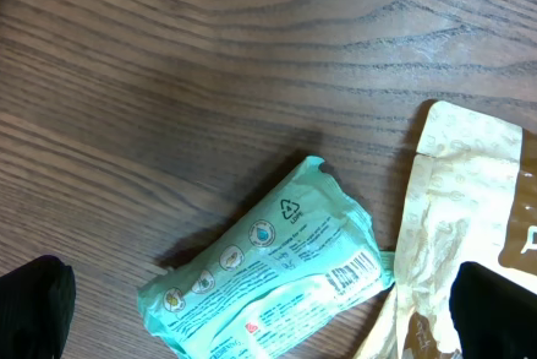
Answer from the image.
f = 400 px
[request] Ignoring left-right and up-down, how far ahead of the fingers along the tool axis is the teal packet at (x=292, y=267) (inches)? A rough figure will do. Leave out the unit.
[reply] 3
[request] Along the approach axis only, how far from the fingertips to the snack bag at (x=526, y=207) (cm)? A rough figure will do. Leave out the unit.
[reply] 7
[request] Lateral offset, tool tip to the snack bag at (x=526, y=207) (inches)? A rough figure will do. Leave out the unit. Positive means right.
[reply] +5
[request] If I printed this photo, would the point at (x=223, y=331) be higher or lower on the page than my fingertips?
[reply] lower
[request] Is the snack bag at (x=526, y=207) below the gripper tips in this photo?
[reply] no
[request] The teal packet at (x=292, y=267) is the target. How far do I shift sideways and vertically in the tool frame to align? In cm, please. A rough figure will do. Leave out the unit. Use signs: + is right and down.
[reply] (+2, +7)
